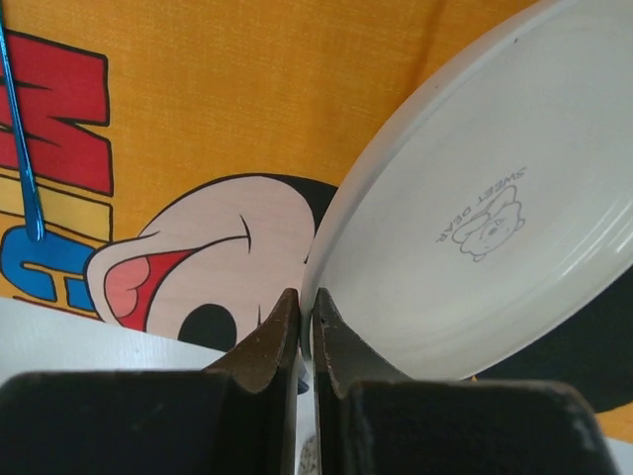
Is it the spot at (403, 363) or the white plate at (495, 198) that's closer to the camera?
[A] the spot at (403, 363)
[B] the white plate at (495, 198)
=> [B] the white plate at (495, 198)
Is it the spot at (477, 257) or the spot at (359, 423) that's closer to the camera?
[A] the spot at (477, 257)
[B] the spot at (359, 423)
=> [B] the spot at (359, 423)
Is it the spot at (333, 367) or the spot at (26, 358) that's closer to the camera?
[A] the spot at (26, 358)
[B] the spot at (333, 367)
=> [B] the spot at (333, 367)
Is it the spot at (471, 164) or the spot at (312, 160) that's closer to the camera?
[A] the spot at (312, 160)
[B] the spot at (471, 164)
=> [B] the spot at (471, 164)
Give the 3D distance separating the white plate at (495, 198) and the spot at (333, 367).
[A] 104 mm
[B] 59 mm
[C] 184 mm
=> [A] 104 mm
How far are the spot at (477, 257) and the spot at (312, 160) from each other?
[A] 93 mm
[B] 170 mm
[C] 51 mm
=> [A] 93 mm
